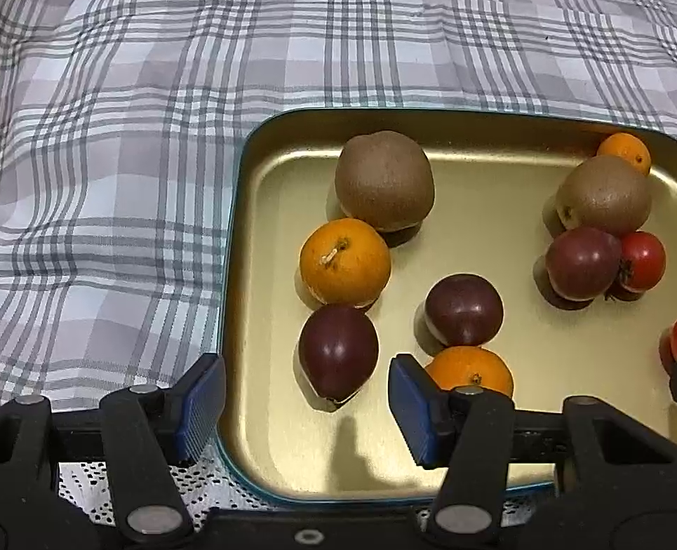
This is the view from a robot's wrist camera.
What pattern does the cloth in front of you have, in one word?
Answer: Plaid
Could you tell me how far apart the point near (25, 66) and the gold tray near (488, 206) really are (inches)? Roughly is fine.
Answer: 14 inches
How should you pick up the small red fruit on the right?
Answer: Gently, with a light grip
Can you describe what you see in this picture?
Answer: Several pieces of fruit in orange, brown, dark purple and red sit in a shiny gold tray on a checked cloth, with my black gripper in the foreground.
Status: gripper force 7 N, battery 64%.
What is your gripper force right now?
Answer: 7 N
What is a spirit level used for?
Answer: It is used to check whether a surface is perfectly horizontal or vertical.
